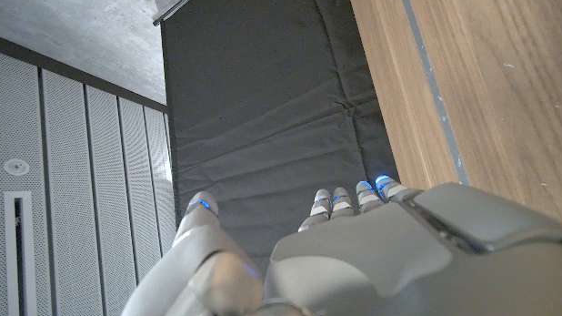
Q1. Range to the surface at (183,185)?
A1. 86.1 cm.

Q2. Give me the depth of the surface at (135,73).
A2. 139.9 cm.

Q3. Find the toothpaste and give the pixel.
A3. I can't see the toothpaste here.

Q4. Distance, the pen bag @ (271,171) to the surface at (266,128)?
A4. The camera can't see the pen bag from here.

